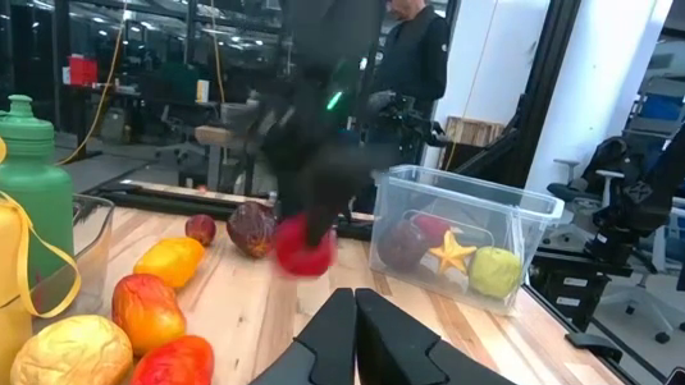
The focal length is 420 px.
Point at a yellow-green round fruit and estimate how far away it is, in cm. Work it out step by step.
Pixel: (494, 269)
Opposite edges: (469, 267), (519, 277)
Size in pixels = √((519 - 469)² + (277 - 267)²) = 51 px
Actual size ≈ 6.4 cm
Distance from the camera = focal length · actual size / size in pixels = 420 · 6.4 / 51 = 52.7 cm
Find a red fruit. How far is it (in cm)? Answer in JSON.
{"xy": [199, 228], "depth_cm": 63.1}
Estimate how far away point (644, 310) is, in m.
2.62
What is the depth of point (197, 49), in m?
4.25
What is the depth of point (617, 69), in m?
3.42
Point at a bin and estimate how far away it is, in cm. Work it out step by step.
Pixel: (494, 218)
Opposite edges: (375, 220), (533, 256)
Size in pixels = √((533 - 375)² + (256 - 220)²) = 162 px
Actual size ≈ 21.6 cm
Distance from the camera = focal length · actual size / size in pixels = 420 · 21.6 / 162 = 56.0 cm
